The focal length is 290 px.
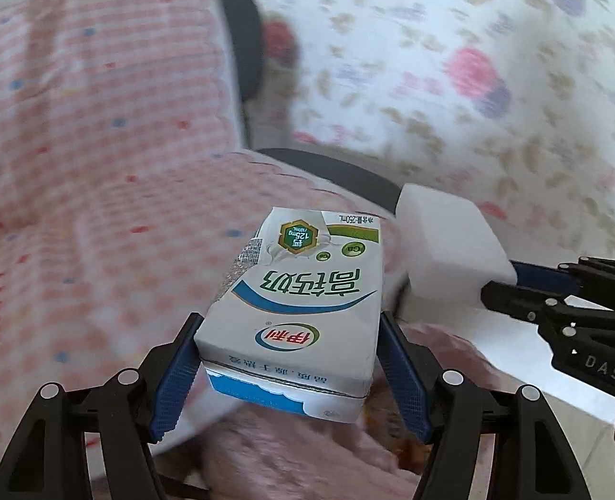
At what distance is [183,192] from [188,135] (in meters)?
0.15

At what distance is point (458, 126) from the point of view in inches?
20.15

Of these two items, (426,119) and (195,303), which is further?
(426,119)

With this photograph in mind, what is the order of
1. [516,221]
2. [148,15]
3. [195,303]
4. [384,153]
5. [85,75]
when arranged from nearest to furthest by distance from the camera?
[195,303] → [85,75] → [148,15] → [516,221] → [384,153]

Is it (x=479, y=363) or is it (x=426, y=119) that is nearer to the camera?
(x=479, y=363)

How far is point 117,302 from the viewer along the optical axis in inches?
7.26

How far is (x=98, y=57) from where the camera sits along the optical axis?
26.8cm

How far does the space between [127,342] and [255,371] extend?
0.420 feet

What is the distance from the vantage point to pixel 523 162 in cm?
46.1

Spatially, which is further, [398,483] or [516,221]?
[516,221]

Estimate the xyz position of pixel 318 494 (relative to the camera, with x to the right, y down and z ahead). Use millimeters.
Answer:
(13, 206, 184)

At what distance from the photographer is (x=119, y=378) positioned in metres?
0.07

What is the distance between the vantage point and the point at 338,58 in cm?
57.7

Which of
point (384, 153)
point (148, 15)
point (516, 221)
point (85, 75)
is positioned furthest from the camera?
point (384, 153)

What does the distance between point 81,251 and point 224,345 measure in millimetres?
239

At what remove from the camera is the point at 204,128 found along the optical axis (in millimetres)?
456

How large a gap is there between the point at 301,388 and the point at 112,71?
0.46m

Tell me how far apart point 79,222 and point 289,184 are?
0.28m

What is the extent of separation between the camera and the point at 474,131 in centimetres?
49.8

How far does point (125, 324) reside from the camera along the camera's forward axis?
173mm

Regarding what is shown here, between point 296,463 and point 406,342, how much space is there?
198 mm

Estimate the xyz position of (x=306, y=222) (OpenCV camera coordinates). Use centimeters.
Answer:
(0.0, -1.5, 16.3)

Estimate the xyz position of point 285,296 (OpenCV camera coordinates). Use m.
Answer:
(-0.009, 0.018, 0.115)
